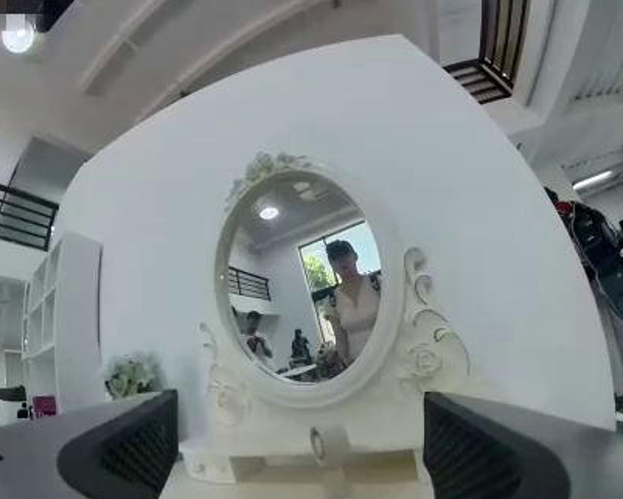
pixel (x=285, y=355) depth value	56.4cm
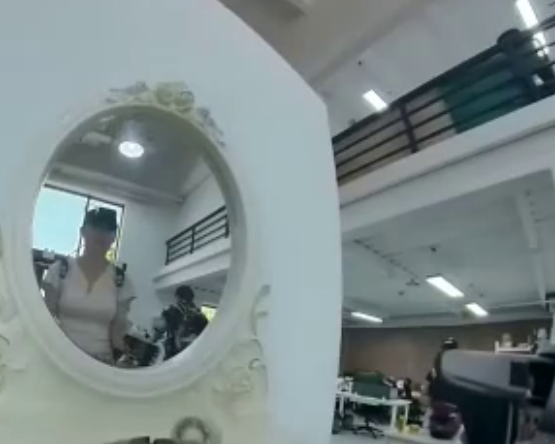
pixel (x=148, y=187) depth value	63.4cm
